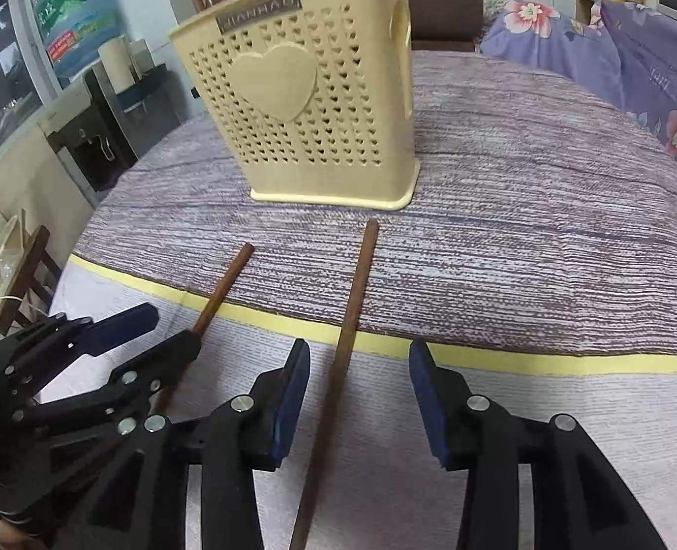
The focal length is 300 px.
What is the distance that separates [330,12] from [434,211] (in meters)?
0.137

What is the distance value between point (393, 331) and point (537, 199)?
5.49 inches

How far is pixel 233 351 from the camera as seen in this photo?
0.531 feet

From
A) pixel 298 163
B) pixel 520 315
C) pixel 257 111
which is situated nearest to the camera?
pixel 520 315

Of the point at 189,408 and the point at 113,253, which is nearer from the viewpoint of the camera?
the point at 189,408

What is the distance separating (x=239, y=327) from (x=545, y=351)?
0.167 metres

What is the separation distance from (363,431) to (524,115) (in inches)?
12.68

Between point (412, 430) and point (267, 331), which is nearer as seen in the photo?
point (412, 430)

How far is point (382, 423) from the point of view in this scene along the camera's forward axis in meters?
0.123

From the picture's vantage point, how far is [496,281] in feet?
0.489

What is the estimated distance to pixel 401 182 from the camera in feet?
0.611

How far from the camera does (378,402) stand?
0.129 meters

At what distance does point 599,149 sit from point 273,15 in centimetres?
29.5

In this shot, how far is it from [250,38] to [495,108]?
260 mm

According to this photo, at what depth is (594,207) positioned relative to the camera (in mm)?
157

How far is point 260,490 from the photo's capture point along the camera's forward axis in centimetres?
11.4

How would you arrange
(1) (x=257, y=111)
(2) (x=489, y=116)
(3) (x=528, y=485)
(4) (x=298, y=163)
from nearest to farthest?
(3) (x=528, y=485), (1) (x=257, y=111), (4) (x=298, y=163), (2) (x=489, y=116)

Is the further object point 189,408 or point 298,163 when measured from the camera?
point 298,163

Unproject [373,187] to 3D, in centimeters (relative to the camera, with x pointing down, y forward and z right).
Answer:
(-5.7, 19.0, 2.2)

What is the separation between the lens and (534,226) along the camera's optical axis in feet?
0.532

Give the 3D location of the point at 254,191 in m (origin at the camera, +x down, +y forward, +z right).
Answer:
(-0.070, 0.241, -0.071)

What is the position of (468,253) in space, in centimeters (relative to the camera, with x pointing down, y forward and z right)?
(-1.2, 16.4, 7.5)

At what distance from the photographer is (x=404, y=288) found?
0.530 feet
